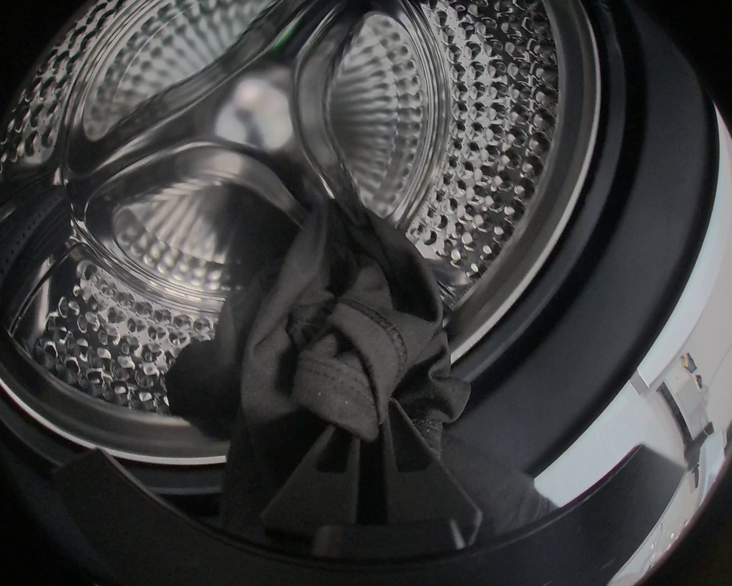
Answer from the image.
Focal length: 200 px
distance from camera to the spot at column 262, row 148 - 160 mm
the spot at column 333, row 172 or the spot at column 224, row 160 farther away - the spot at column 333, row 172
nearer of the spot at column 504, row 314 and the spot at column 349, row 144 - the spot at column 504, row 314
the spot at column 543, row 297 camera depth - 86 mm
the spot at column 406, row 184 range from camera - 282 mm
the spot at column 333, row 172–the spot at column 406, row 184 distance - 125 mm
